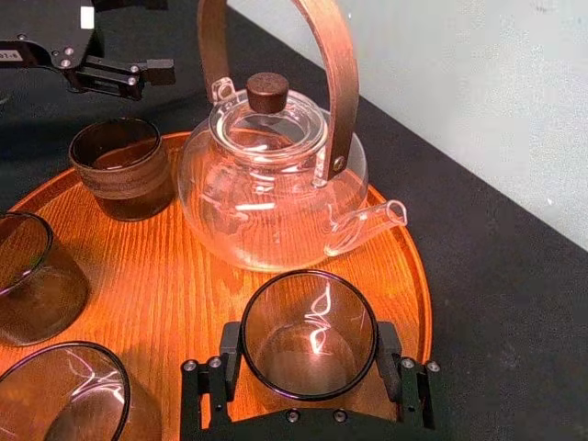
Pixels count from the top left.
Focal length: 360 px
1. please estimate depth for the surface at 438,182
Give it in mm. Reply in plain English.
The distance between the lens and the surface at 438,182 is 356 mm.
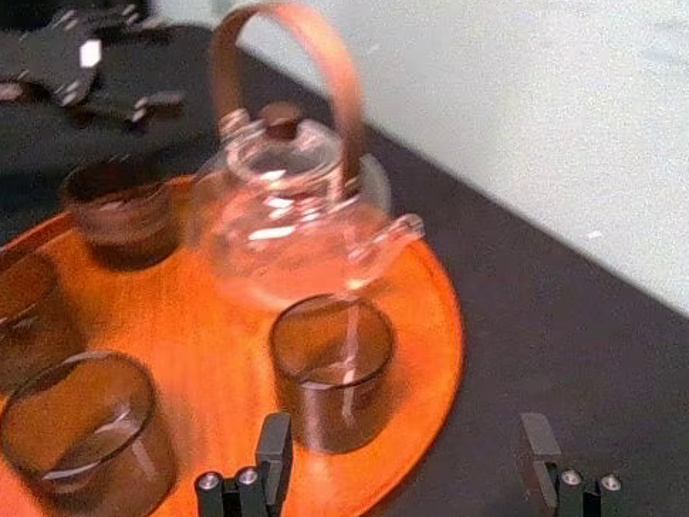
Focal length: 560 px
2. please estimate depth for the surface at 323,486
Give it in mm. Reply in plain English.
The distance between the lens and the surface at 323,486 is 288 mm.
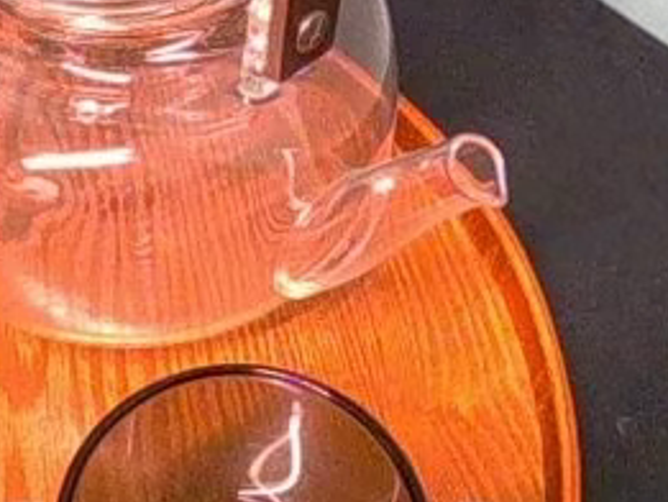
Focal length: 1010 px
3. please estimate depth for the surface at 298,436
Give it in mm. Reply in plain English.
The distance between the lens and the surface at 298,436 is 201 mm.
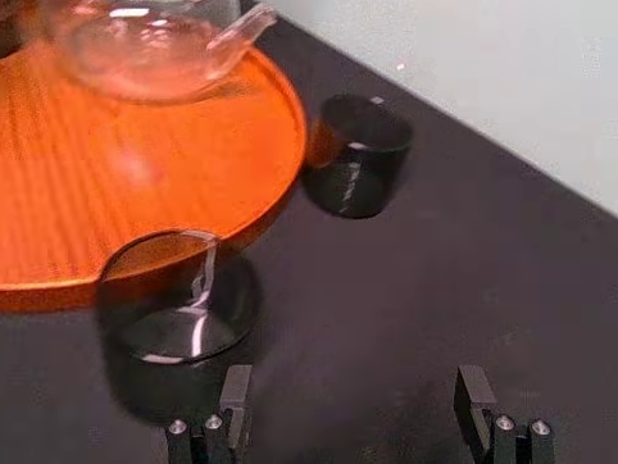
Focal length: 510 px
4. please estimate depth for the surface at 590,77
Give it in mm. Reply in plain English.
The distance between the lens and the surface at 590,77 is 391 mm.
